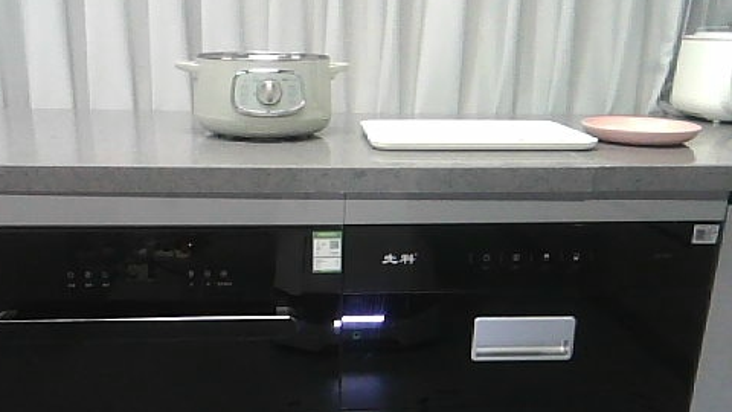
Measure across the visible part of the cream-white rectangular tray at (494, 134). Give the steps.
Real span ≈ 37.4 cm
Opposite edges: (365, 134), (584, 134)
Apparent span = 584 - 365 = 219 px
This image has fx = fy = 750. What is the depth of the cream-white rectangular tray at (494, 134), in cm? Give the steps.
Depth = focal length * real span / apparent span = 750 * 37.4 / 219 = 128.1 cm
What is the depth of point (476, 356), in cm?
121.8
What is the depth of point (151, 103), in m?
1.693
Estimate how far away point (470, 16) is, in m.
1.651
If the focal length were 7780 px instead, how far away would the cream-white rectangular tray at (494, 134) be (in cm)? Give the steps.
Depth = focal length * real span / apparent span = 7780 * 37.4 / 219 = 1328.6 cm
